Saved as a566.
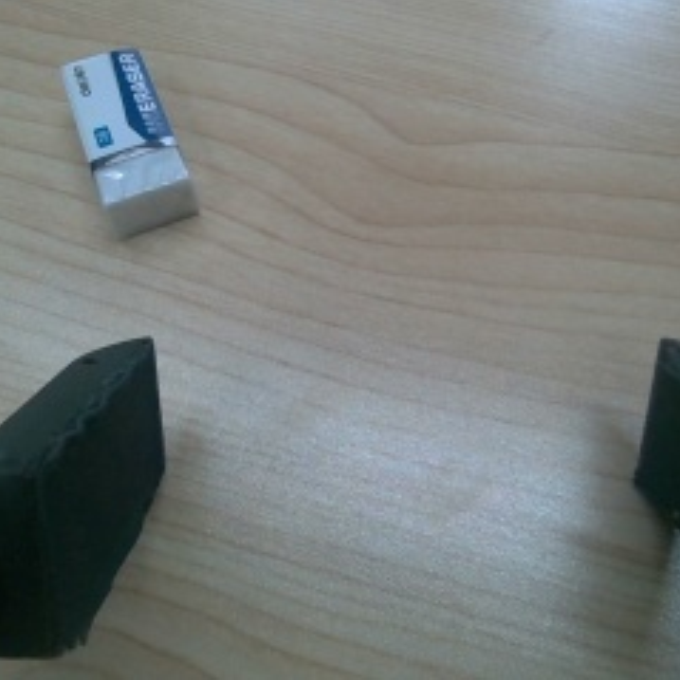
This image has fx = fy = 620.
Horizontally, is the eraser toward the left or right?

Left.

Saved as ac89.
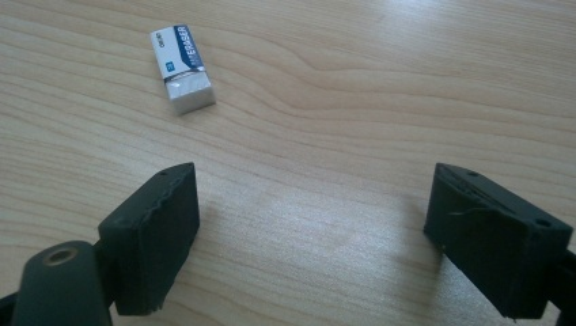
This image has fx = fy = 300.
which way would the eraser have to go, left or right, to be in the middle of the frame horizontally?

Right.

